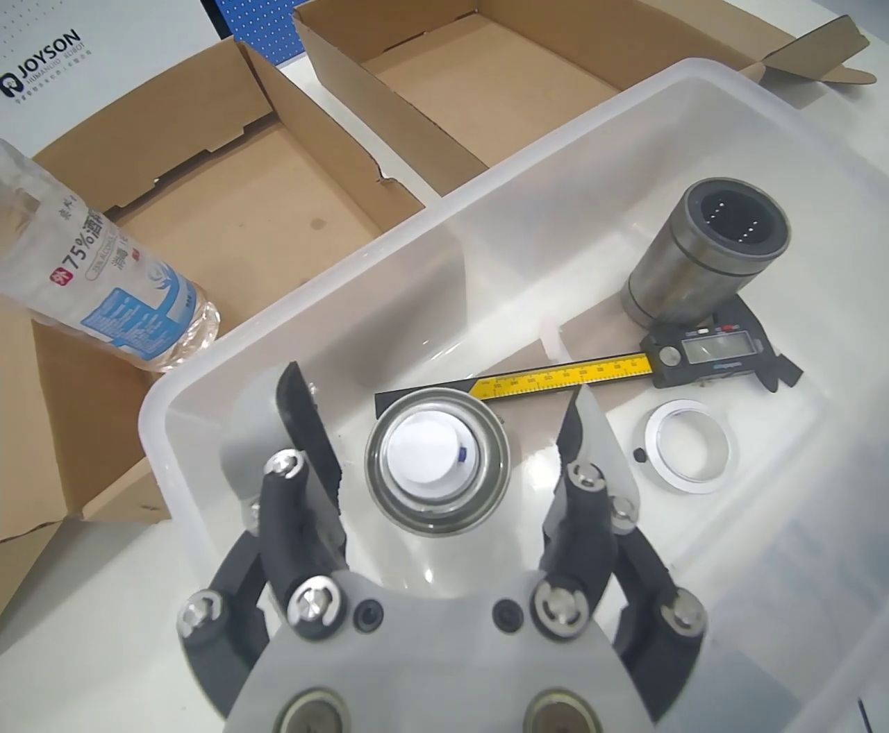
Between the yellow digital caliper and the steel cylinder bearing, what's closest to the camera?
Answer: The steel cylinder bearing.
